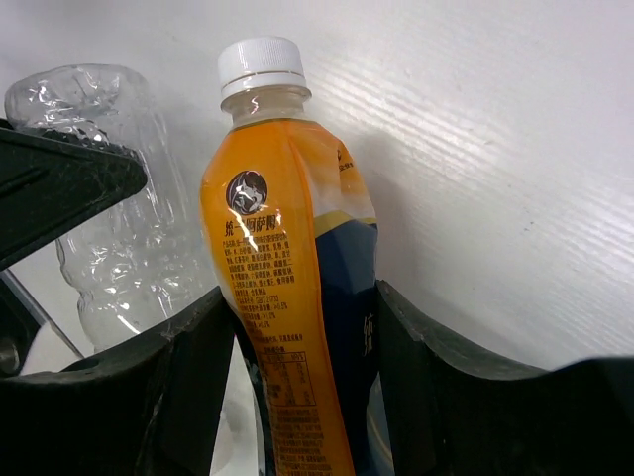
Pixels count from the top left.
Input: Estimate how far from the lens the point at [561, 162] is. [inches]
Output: ~6.3in
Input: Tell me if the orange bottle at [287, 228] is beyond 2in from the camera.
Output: yes
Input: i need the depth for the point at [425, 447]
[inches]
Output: ~3.1in
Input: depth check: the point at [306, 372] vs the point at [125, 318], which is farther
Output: the point at [125, 318]
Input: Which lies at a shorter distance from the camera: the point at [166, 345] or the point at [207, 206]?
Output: the point at [166, 345]
